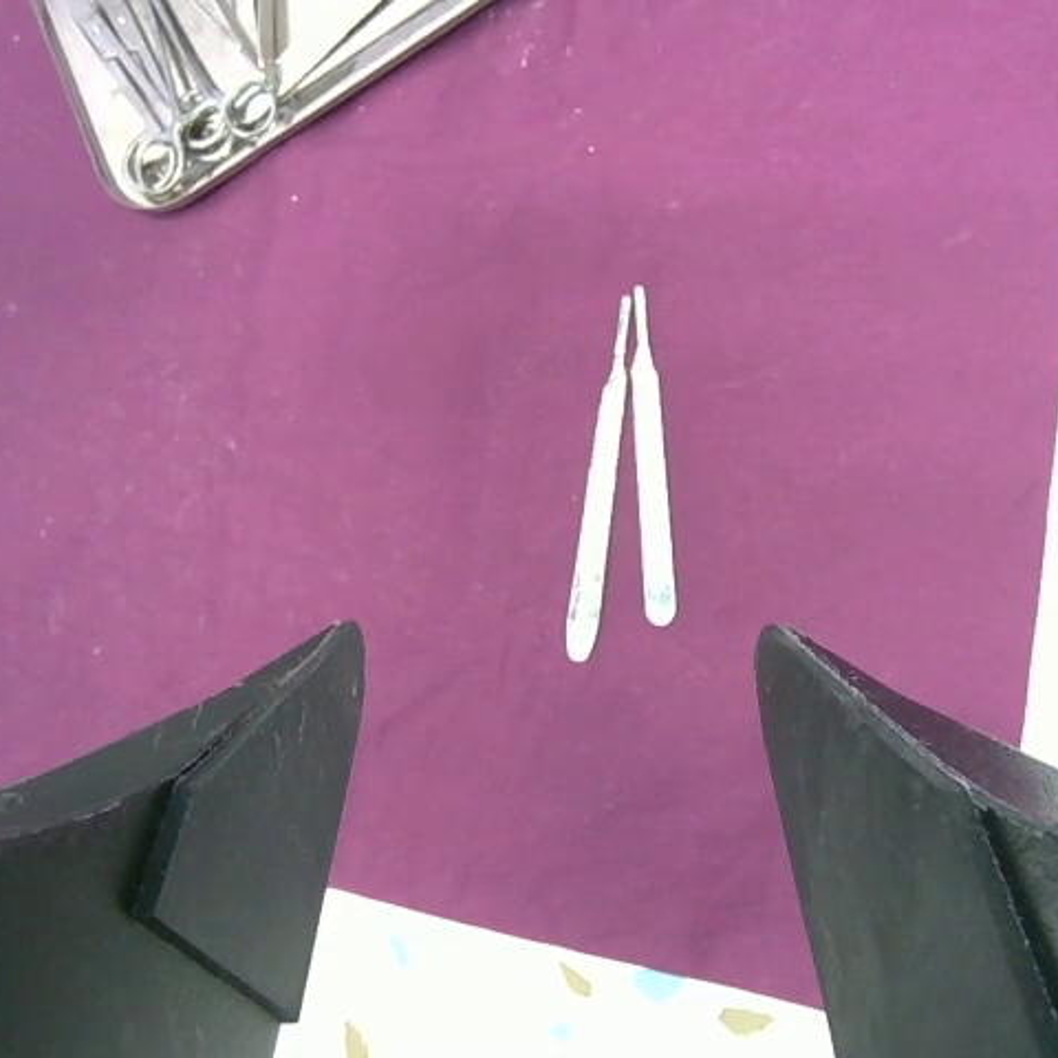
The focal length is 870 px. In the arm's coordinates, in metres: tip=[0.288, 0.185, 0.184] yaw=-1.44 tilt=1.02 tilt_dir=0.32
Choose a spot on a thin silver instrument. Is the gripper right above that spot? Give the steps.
Thin silver instrument: at (589, 567)
Spot straight below the gripper: (699, 644)
Gap right in the picture: about -0.040 m
Gap up in the picture: about 0.028 m
Picture right, in the arm's axes = (cos(yaw), sin(yaw)) = (cos(-1.44), sin(-1.44)) = (0.130, -0.991)
Picture up, in the arm's axes = (-sin(yaw), cos(yaw)) = (0.991, 0.130)
Move = gap right * picture right + gap up * picture up = -0.040 * (0.130, -0.991) + 0.028 * (0.991, 0.130) = (0.023, 0.043) m
New position = tip + move = (0.288, 0.185) + (0.023, 0.043) = (0.311, 0.228) m
Distance to move = sqrt(0.023^2 + 0.043^2) = 0.049 m
Lined up (within 0.02 m)? 0.049 >= 0.02, so no
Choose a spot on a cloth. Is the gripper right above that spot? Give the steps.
Cloth: at (159, 446)
Spot straight below the gripper: (699, 644)
Gap right in the picture: about -0.233 m
Gap up in the picture: about 0.085 m
Picture right, in the arm's axes = (cos(yaw), sin(yaw)) = (cos(-1.44), sin(-1.44)) = (0.130, -0.991)
Picture up, in the arm's axes = (-sin(yaw), cos(yaw)) = (0.991, 0.130)
Move = gap right * picture right + gap up * picture up = -0.233 * (0.130, -0.991) + 0.085 * (0.991, 0.130) = (0.054, 0.242) m
New position = tip + move = (0.288, 0.185) + (0.054, 0.242) = (0.342, 0.427) m
Distance to move = sqrt(0.054^2 + 0.242^2) = 0.248 m
Lined up (within 0.02 m)? 0.248 >= 0.02, so no
